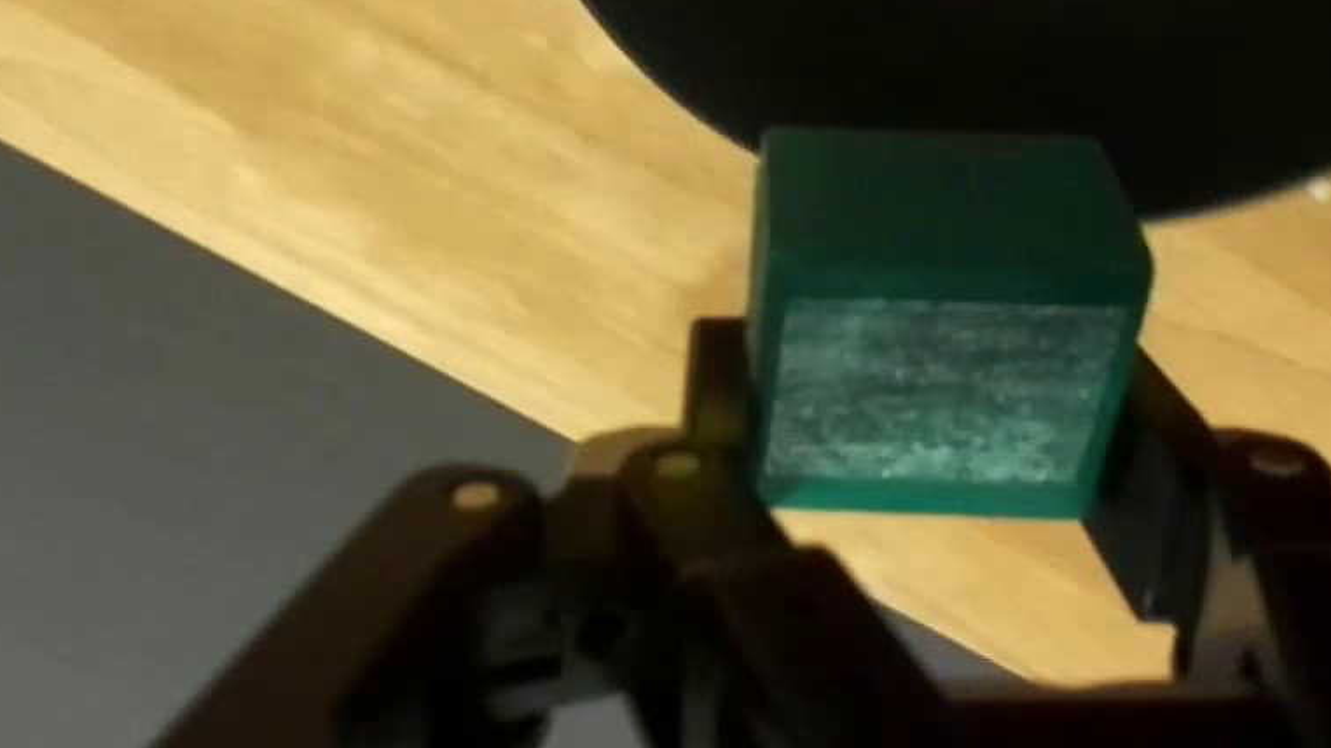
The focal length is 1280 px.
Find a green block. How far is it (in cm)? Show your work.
Position in the image: (954, 259)
Edges: (750, 316), (1137, 331)
Size in the image = sqrt((1137 - 750)**2 + (331 - 316)**2) = 387 px
True size ~ 4.1 cm
Depth = focal length * true size / size in the image = 1280 * 4.1 / 387 = 13.6 cm
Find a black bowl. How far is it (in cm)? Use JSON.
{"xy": [1249, 49], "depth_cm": 23.4}
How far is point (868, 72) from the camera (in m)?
0.243
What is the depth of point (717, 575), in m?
0.099
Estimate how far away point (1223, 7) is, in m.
0.240
